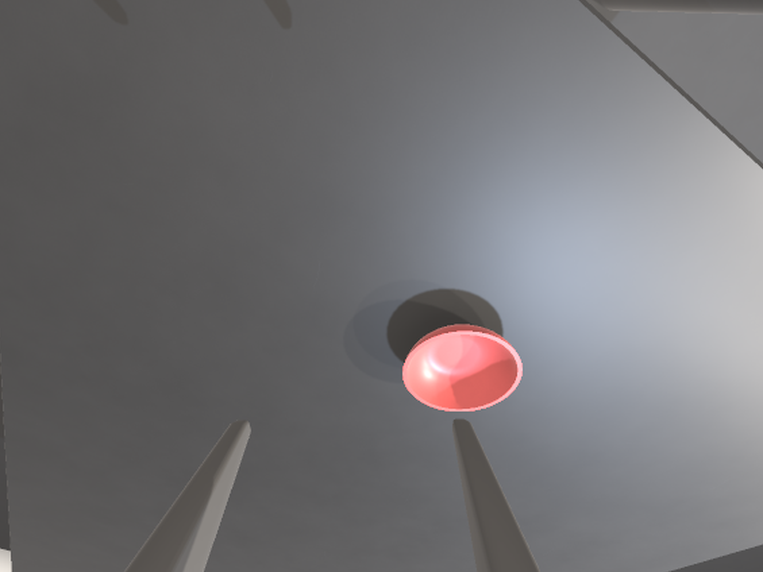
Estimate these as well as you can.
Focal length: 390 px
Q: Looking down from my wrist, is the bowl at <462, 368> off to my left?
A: no
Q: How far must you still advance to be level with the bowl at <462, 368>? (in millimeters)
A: 152 mm more.
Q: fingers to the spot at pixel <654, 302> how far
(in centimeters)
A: The spot at pixel <654, 302> is 23.2 cm away.
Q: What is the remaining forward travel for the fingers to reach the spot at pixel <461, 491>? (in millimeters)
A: 186 mm from the fingertips.
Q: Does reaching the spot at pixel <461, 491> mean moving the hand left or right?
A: For the spot at pixel <461, 491>, it's right.
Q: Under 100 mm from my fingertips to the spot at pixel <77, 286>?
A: no
